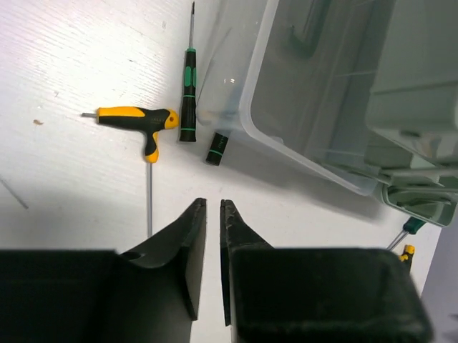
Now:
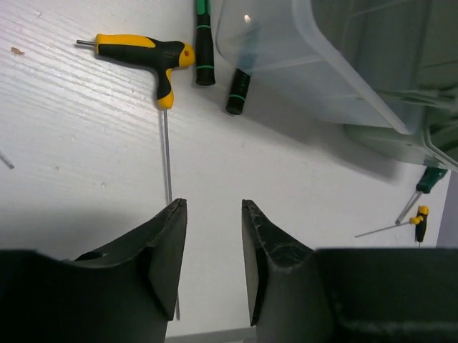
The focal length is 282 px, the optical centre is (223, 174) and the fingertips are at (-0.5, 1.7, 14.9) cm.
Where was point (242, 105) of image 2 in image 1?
[220, 159]
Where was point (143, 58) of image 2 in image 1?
[135, 123]
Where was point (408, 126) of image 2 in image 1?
[362, 189]
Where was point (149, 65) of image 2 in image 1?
[139, 128]
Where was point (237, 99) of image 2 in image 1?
[215, 154]
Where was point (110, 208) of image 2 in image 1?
[101, 240]
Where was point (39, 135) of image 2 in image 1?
[48, 183]
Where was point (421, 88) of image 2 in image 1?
[367, 164]
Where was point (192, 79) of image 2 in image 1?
[177, 137]
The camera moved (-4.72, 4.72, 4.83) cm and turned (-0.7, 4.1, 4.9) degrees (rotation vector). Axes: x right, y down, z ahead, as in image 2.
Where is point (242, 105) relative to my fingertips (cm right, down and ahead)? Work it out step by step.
Same point in image 1: (220, 159)
Lens distortion: small
Without the rotation = (220, 159) rotated by (0.7, -4.1, -4.9) degrees = (198, 157)
Parallax in y = 157 − 105 = 52 px
Pixels from centre = 157 − 174 = -17 px
Depth = (focal length × move down − pixels from centre × move ahead) ÷ parallax = (282 × 4.72 − (-17) × 4.83) ÷ 52 = (1331.04 − (-82.11)) ÷ 52 = 1413.15 ÷ 52 = 27.2 cm
Right of the camera = (x − centre x) × depth ÷ focal length = (242 − 223) × 27.2 ÷ 282 = 1.8 cm
Down from the camera = (y − centre y) × depth ÷ focal length = (105 − 174) × 27.2 ÷ 282 = -6.7 cm
Offset = (right, down, depth) − fingertips = (1.8, -6.7, 27.2) − (-0.5, 1.7, 14.9) = (2.3, -8.4, 12.3) cm
If I closed now, would that point be between the fingertips? no
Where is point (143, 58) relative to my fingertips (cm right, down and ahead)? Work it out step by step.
Same point in image 1: (135, 123)
Lens distortion: small
Without the rotation = (135, 123) rotated by (0.7, -4.1, -4.9) degrees = (108, 127)
Parallax in y = 127 − 58 = 69 px
Pixels from centre = 127 − 174 = -47 px
Depth = (focal length × move down − pixels from centre × move ahead) ÷ parallax = (282 × 4.72 − (-47) × 4.83) ÷ 69 = (1331.04 − (-227.01)) ÷ 69 = 1558.05 ÷ 69 = 22.6 cm
Right of the camera = (x − centre x) × depth ÷ focal length = (143 − 223) × 22.6 ÷ 282 = -6.4 cm
Down from the camera = (y − centre y) × depth ÷ focal length = (58 − 174) × 22.6 ÷ 282 = -9.3 cm
Offset = (right, down, depth) − fingertips = (-6.4, -9.3, 22.6) − (-0.5, 1.7, 14.9) = (-5.9, -11.0, 7.7) cm
If I closed now, would that point be between the fingertips? no
